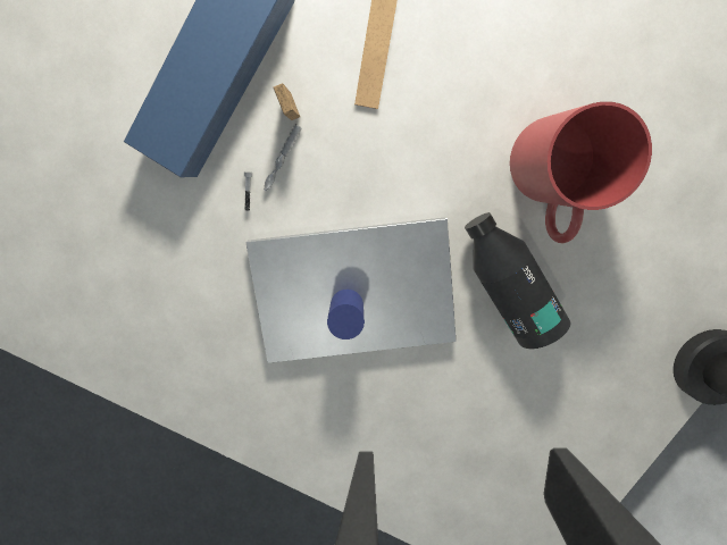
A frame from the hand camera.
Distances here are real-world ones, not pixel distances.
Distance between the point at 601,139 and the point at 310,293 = 34.2 cm
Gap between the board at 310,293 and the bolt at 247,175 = 3.2 cm
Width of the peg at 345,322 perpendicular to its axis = 3.7 cm
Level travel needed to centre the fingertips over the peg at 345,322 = 8.2 cm
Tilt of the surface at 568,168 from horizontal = 0°
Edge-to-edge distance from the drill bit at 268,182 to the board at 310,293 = 5.1 cm
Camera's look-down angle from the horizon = 77°
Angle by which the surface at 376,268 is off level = 0°
